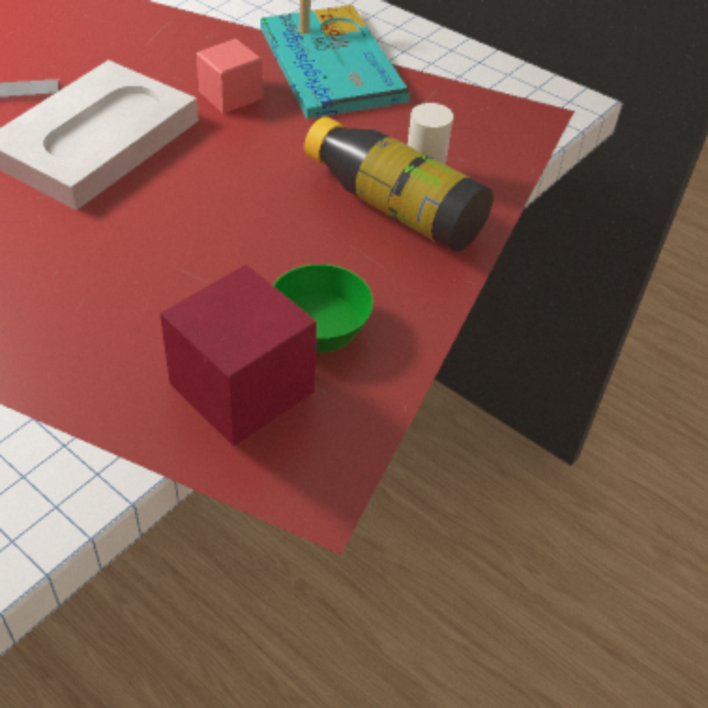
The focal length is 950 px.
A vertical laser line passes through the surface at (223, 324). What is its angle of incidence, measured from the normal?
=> 0 degrees.
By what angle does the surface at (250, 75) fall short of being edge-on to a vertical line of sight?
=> 1 degree.
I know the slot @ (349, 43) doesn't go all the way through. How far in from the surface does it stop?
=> 3 millimeters.
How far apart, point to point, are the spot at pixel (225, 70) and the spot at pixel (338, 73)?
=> 96 millimeters.
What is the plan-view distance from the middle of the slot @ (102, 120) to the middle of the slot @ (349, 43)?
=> 220 millimeters.
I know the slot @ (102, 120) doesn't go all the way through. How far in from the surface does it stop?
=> 6 millimeters.
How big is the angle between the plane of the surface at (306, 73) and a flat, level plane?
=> 0 degrees.
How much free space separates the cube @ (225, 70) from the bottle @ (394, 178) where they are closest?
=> 86 millimeters.
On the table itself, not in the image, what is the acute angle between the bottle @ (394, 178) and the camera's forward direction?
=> 53 degrees.
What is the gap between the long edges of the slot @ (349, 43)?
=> 33 millimeters.
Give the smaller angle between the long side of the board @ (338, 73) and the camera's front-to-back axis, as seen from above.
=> 22 degrees.
